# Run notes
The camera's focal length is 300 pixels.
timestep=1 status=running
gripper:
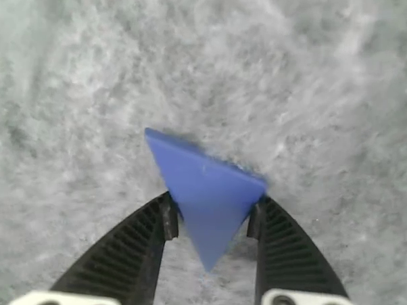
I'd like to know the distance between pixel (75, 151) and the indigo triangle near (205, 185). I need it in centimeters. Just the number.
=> 4.9
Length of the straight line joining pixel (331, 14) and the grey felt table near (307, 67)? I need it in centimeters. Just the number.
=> 1.6
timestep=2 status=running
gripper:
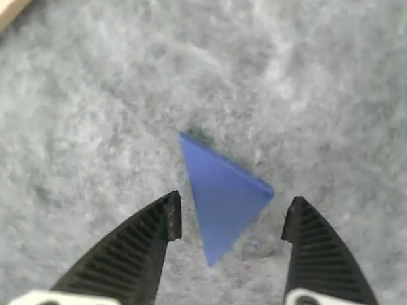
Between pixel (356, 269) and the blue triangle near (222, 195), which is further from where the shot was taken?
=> blue triangle near (222, 195)
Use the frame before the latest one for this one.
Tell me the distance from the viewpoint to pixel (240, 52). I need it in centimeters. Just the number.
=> 9.5
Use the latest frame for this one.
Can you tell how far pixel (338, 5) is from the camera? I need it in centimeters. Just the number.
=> 10.8
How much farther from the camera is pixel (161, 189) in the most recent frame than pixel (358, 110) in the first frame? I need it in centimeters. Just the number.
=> 3.3
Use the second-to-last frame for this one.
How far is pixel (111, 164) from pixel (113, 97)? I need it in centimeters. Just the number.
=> 2.6
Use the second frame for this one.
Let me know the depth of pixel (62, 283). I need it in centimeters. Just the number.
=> 7.9
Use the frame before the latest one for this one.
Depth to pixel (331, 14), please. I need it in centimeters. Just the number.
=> 8.9
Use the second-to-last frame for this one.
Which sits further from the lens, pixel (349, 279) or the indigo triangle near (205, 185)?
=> pixel (349, 279)
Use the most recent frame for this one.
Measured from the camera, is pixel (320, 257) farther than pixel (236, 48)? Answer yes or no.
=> No.
